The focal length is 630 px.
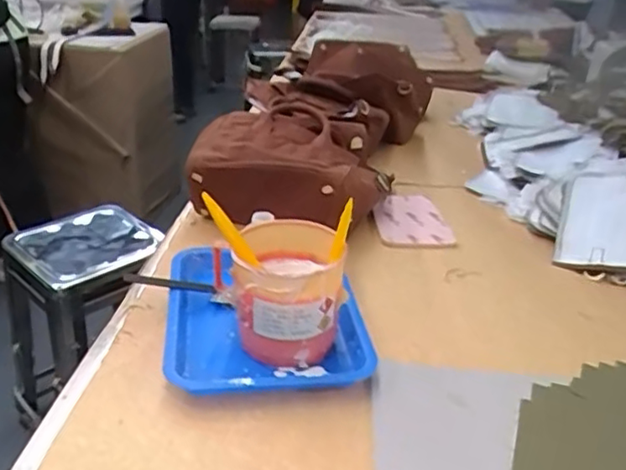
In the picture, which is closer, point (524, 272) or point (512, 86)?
point (524, 272)

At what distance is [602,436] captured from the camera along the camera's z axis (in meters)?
0.666

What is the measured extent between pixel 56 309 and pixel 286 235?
706 millimetres

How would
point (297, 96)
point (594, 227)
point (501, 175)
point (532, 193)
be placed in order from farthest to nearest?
point (297, 96)
point (501, 175)
point (532, 193)
point (594, 227)

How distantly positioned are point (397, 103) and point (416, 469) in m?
0.811

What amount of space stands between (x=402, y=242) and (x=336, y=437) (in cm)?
41.5

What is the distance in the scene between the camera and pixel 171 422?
61.3 centimetres

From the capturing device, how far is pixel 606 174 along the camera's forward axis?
3.153 ft

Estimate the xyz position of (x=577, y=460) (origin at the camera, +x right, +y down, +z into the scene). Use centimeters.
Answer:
(29.0, 24.7, 69.0)

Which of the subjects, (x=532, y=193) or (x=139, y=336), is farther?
(x=532, y=193)

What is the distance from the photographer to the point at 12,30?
173.6 cm

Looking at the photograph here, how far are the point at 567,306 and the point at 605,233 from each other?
0.425 ft

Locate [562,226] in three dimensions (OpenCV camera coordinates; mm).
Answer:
(368, -13, 928)

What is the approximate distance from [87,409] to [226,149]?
44.2 cm

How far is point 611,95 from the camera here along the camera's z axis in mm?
1053

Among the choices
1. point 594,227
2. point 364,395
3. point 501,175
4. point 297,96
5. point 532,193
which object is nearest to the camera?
point 364,395

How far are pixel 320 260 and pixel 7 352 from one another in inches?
60.49

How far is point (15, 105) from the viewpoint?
1.809 metres

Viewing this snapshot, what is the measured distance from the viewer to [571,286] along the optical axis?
2.890 ft

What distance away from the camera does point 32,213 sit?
1.880 meters

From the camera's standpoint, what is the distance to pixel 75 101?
2.027m

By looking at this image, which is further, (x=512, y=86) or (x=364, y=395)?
(x=512, y=86)

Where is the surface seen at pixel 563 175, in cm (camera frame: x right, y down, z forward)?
(39.5, -9.3, 99.4)
